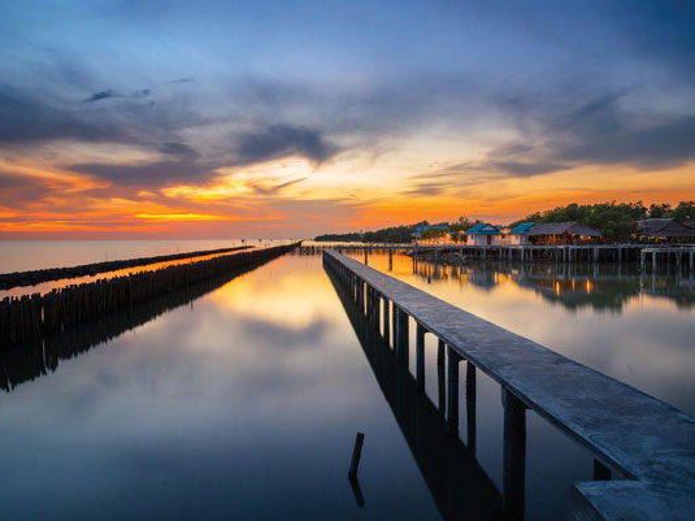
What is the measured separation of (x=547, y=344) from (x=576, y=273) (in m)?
31.1

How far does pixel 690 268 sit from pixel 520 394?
177ft

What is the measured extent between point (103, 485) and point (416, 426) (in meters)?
5.60

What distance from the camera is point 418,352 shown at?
1055 cm

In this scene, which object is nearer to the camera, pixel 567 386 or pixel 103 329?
pixel 567 386

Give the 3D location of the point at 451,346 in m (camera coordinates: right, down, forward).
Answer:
(1.87, 1.55, 7.81)

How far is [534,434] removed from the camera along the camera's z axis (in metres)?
8.30

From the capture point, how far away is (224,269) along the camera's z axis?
45.2 meters

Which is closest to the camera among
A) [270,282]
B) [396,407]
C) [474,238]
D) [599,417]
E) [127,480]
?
[599,417]

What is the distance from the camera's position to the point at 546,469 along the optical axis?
7.12m

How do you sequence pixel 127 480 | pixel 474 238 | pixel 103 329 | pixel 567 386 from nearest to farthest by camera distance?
pixel 567 386 → pixel 127 480 → pixel 103 329 → pixel 474 238

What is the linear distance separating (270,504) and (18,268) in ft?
207

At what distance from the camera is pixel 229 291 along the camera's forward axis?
105ft

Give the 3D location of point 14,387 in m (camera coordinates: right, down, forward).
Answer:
(-8.41, 3.23, 11.04)

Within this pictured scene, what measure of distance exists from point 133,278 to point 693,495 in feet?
79.3

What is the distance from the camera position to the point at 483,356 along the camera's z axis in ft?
22.3

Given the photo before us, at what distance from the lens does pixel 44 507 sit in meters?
6.28

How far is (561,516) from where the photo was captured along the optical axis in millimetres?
5875

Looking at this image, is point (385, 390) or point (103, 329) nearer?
point (385, 390)

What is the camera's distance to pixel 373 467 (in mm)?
7316

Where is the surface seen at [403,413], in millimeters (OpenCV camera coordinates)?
(1234, 3388, 9567)

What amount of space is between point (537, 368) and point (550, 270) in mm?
44399

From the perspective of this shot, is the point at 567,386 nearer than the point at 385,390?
Yes
